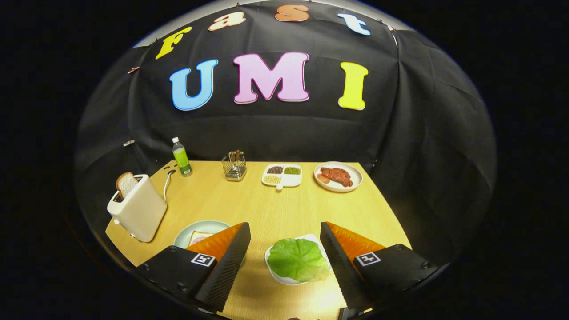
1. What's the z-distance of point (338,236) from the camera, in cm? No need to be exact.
Point (338,236) is at a depth of 11 centimetres.
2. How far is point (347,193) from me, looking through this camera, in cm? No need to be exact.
Point (347,193) sits 50 centimetres from the camera.
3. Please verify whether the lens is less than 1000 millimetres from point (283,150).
Yes
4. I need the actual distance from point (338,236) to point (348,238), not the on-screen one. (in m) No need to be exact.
The straight-line distance between point (338,236) and point (348,238) is 0.01 metres.
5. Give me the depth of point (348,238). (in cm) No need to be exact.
In this image, the depth of point (348,238) is roughly 10 centimetres.
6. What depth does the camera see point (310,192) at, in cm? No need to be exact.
The depth of point (310,192) is 52 centimetres.
